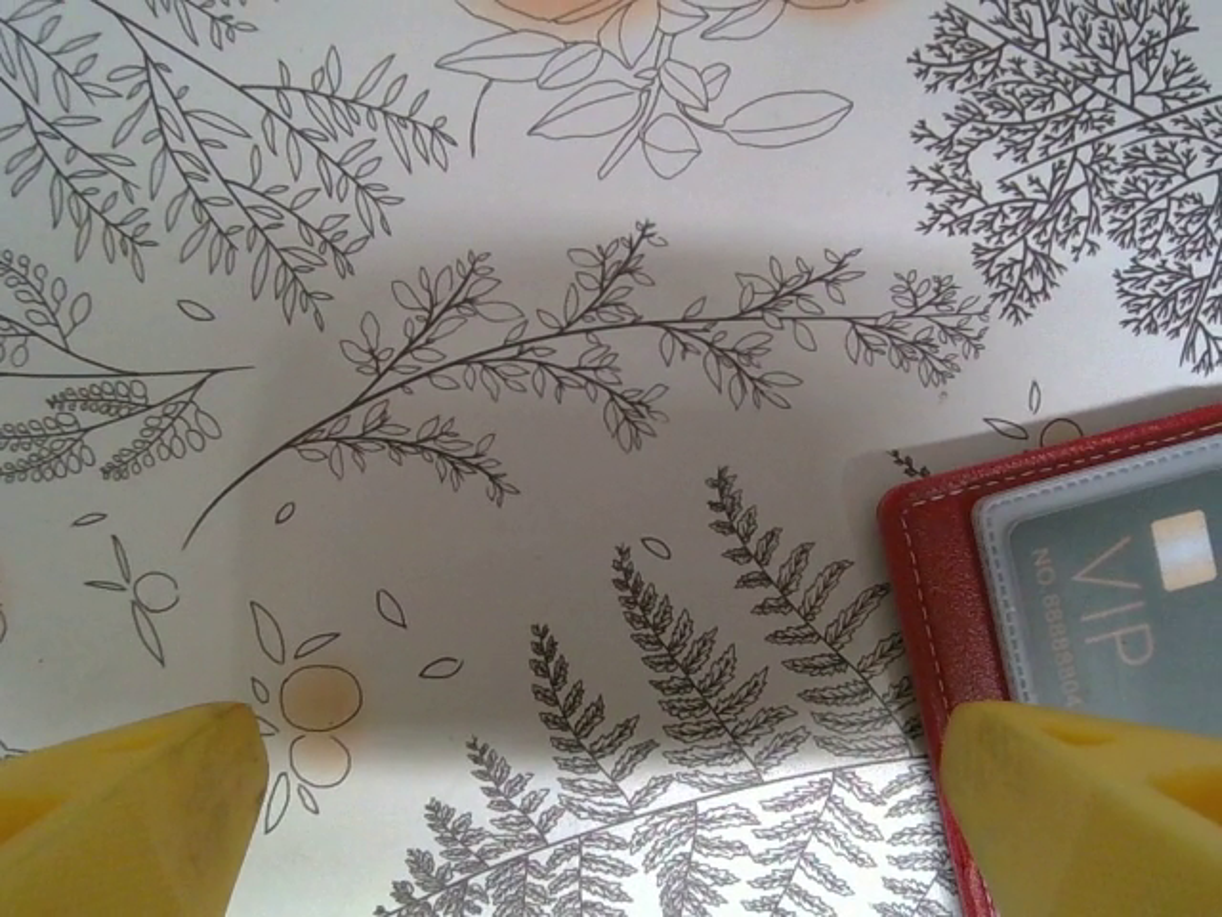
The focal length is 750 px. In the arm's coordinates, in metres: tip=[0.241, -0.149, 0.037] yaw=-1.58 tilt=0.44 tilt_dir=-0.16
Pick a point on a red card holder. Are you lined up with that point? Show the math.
Red card holder: at (936, 568)
Going straight down, the gripper lands at: (619, 673)
Gap right in the picture ≈ 0.048 m
Gap up in the picture ≈ 0.017 m
Picture right, in the arm's axes = (cos(yaw), sin(yaw)) = (cos(-1.58), sin(-1.58)) = (-0.009, -1.000)
Picture up, in the arm's axes = (-sin(yaw), cos(yaw)) = (1.000, -0.009)
Move = gap right × picture right + gap up × picture up = 0.048 × (-0.009, -1.000) + 0.017 × (1.000, -0.009) = (0.017, -0.048) m
Target = tip + move = (0.241, -0.149) + (0.017, -0.048) = (0.258, -0.197) m
Distance to move = √(0.017² + (-0.048)²) = 0.051 m
Lined up (within 0.02 m)? 0.051 ≥ 0.02, so no
